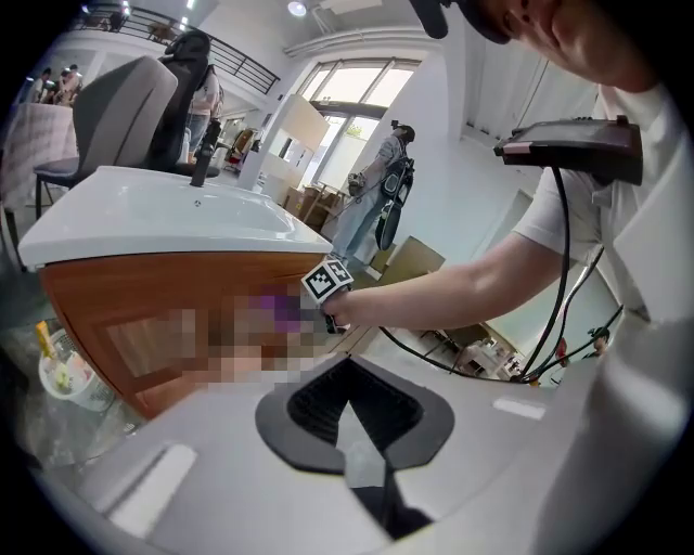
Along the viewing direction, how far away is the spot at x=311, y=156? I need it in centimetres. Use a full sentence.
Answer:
The distance between the lens and the spot at x=311, y=156 is 300.8 cm.
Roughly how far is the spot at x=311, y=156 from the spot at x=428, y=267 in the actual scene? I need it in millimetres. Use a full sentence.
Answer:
The vector from the spot at x=311, y=156 to the spot at x=428, y=267 has a length of 3204 mm.
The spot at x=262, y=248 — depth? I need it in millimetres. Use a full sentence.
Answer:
The camera sees the spot at x=262, y=248 at a depth of 315 mm.
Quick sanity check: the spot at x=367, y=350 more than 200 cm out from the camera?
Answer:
No.
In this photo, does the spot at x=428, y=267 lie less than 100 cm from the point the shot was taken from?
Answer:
No.
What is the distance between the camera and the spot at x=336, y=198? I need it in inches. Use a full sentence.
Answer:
Along the camera's viewing axis, the spot at x=336, y=198 is 99.5 in out.
